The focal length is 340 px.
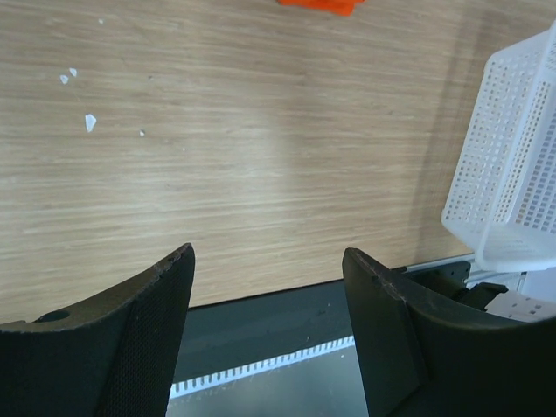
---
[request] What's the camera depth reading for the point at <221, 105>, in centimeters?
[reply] 37.2
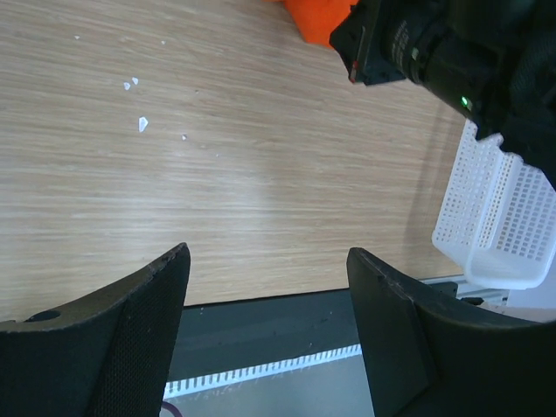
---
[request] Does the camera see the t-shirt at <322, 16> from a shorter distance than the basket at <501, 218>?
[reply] yep
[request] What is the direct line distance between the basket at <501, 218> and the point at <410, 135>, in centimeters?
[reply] 32.4
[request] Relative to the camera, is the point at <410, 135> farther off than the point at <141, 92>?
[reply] yep
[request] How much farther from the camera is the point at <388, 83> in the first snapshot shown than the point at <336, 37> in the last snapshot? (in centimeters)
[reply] 10.0
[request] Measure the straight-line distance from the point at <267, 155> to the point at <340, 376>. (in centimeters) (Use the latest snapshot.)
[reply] 41.2
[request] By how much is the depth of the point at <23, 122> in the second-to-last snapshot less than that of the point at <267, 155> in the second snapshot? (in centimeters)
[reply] 14.9
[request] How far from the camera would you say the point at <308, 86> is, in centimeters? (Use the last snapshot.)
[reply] 45.8
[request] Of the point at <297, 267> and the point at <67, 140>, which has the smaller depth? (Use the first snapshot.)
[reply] point at <67, 140>
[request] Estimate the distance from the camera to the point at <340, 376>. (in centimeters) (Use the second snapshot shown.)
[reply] 59.8
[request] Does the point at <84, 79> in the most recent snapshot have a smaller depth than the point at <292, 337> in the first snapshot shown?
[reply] yep
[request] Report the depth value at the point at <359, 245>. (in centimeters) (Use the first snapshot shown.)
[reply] 51.7
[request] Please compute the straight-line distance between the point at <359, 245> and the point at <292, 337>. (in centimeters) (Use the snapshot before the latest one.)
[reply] 16.9
